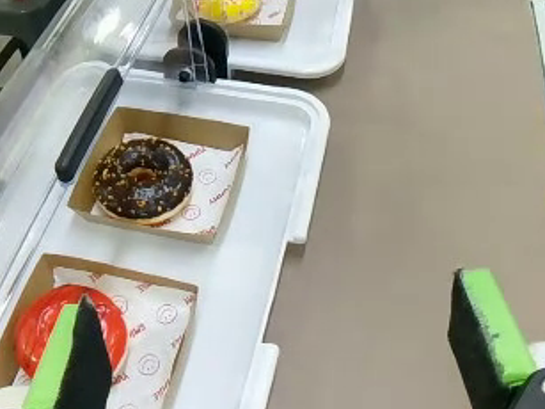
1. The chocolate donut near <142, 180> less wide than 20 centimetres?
yes
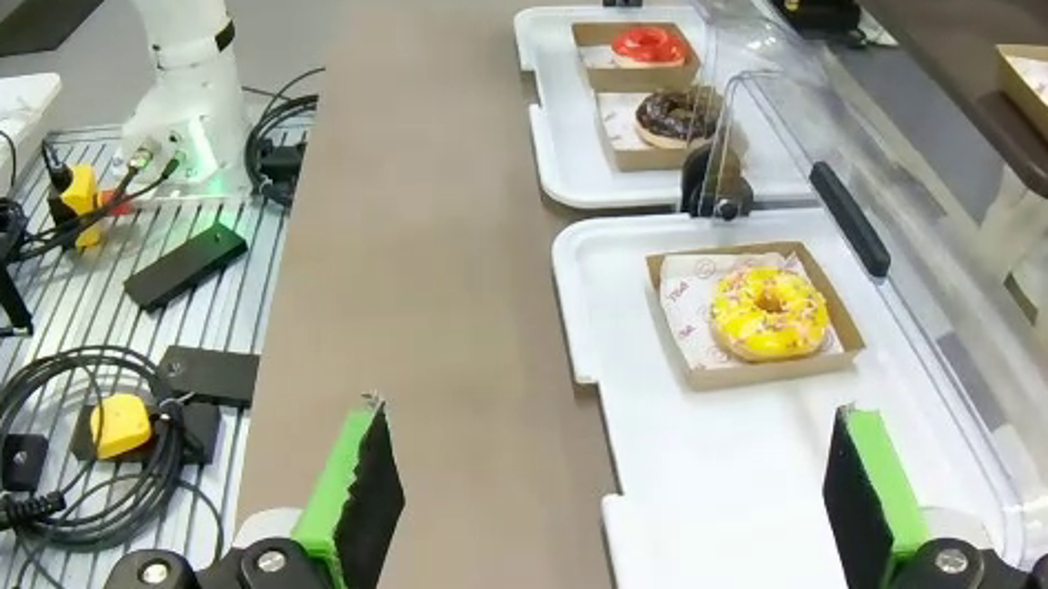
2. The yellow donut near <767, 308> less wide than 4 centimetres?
no
